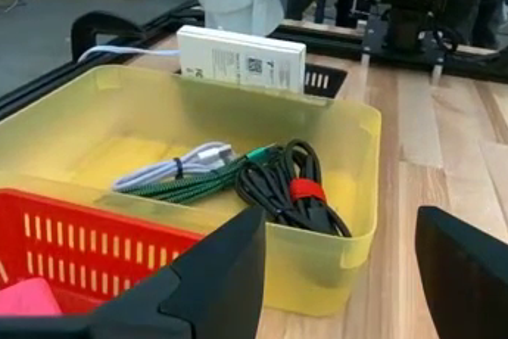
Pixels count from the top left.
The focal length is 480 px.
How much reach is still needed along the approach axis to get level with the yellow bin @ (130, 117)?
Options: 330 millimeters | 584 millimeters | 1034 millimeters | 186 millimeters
330 millimeters

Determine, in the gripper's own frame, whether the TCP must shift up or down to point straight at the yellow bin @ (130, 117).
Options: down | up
down

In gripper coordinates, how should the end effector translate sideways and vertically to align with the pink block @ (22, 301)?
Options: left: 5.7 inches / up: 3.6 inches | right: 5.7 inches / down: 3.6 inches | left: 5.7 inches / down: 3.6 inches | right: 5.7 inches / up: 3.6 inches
left: 5.7 inches / down: 3.6 inches

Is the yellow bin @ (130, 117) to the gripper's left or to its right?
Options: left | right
left

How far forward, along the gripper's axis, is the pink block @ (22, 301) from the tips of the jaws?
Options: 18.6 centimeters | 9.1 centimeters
9.1 centimeters

